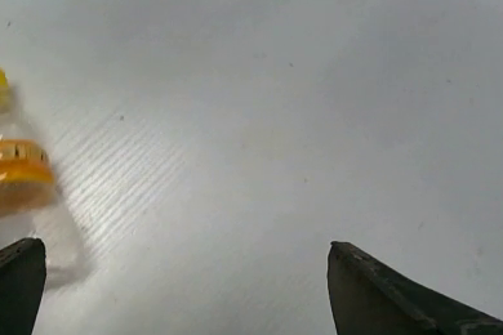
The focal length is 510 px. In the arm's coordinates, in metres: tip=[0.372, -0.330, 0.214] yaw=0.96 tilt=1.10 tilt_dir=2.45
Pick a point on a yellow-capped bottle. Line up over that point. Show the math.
Yellow-capped bottle: at (12, 200)
Where the gripper would land: (147, 280)
Offset right in the image ≈ -0.085 m
Offset up in the image ≈ 0.045 m
Image right, in the arm's axes = (cos(yaw), sin(yaw)) = (cos(0.96), sin(0.96)) = (0.574, 0.819)
Image up, in the arm's axes = (-sin(yaw), cos(yaw)) = (-0.819, 0.574)
Move = offset right · image right + offset up · image up = -0.085 · (0.574, 0.819) + 0.045 · (-0.819, 0.574) = (-0.086, -0.044) m
New position = tip + move = (0.372, -0.330) + (-0.086, -0.044) = (0.286, -0.374) m
Length of the move = √((-0.086)² + (-0.044)²) = 0.097 m
Lined up before the move (within 0.02 m)? 0.097 ≥ 0.02, so no
